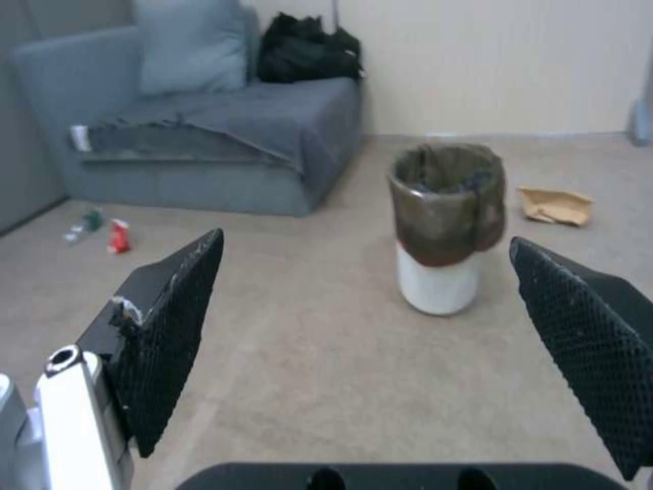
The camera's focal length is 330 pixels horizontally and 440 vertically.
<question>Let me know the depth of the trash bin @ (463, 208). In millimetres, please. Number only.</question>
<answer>672</answer>
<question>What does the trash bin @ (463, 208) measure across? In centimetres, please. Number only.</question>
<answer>22.8</answer>
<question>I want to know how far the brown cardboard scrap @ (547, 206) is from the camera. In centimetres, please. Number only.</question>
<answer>102.7</answer>
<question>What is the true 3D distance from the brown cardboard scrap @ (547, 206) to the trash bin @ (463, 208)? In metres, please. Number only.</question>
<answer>0.542</answer>
